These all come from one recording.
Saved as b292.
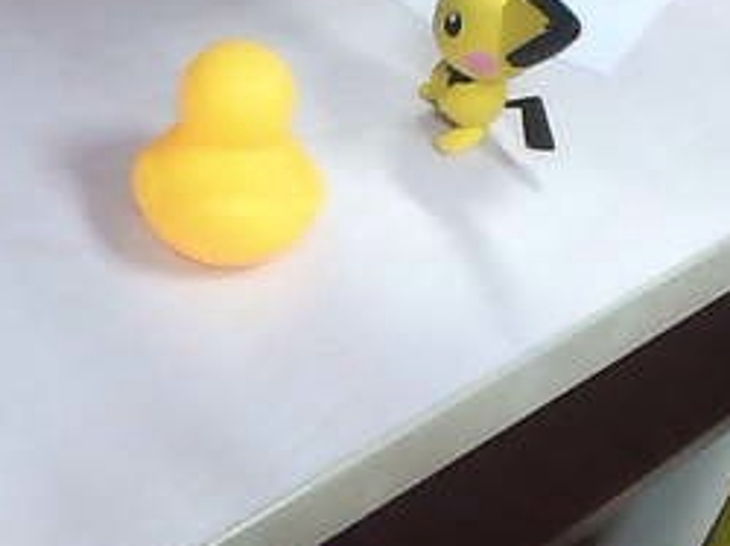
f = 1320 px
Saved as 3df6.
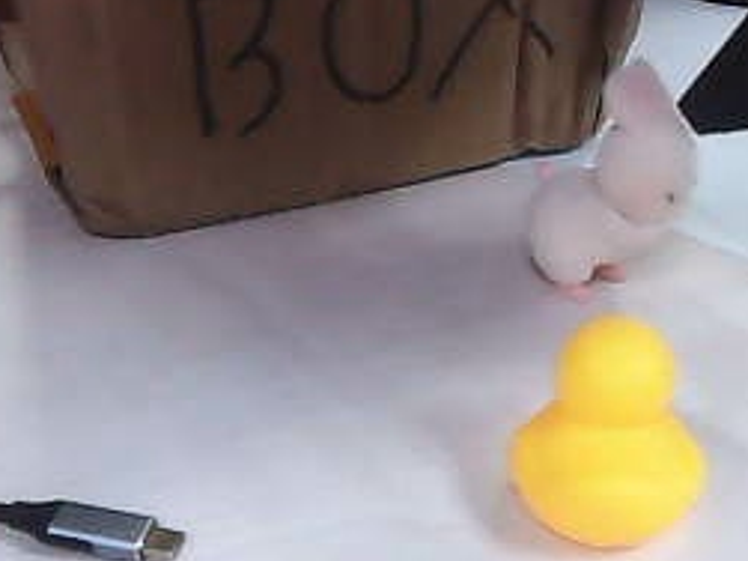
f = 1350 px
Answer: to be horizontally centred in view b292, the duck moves right.
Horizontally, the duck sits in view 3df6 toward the right.
